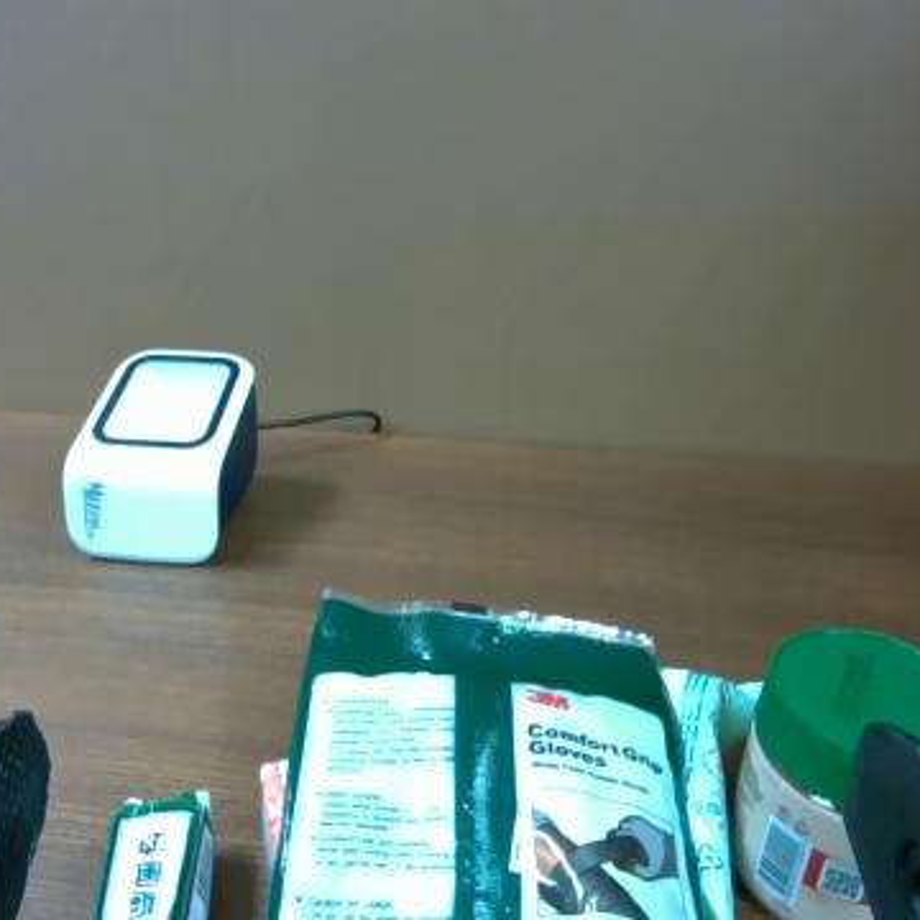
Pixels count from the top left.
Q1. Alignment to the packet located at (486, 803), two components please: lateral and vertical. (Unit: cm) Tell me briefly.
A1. That's 1.2 cm right and 13.3 cm down.

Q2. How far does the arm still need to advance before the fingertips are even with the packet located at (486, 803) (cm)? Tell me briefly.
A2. Close to 11.7 cm.

